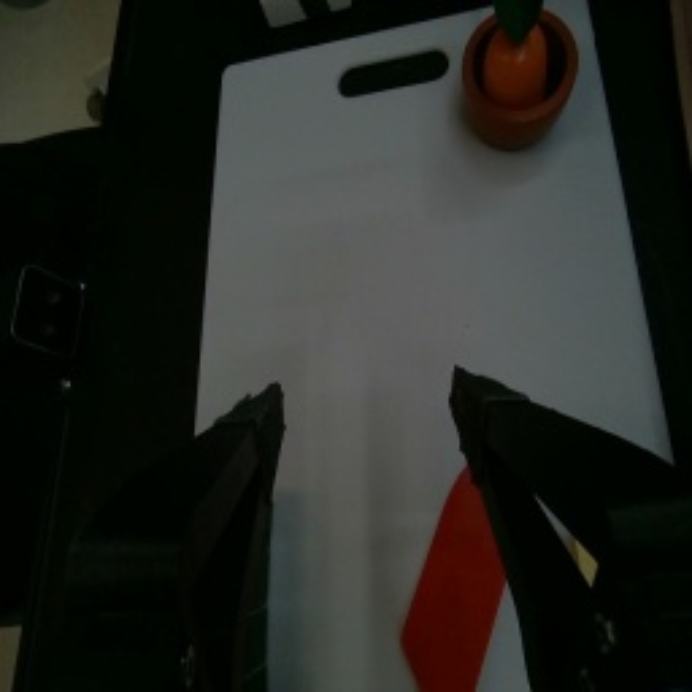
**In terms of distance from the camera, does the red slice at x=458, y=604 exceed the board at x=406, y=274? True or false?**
false

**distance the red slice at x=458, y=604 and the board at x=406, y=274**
0.154 meters

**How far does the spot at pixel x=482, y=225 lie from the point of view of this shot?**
0.285 meters

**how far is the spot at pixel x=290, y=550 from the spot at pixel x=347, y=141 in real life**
0.225 meters

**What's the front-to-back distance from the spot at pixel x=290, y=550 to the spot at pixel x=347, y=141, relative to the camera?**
0.069 meters

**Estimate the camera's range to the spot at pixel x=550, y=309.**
0.261 meters

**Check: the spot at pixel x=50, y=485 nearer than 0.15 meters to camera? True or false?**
false

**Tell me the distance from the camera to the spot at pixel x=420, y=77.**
0.328 meters

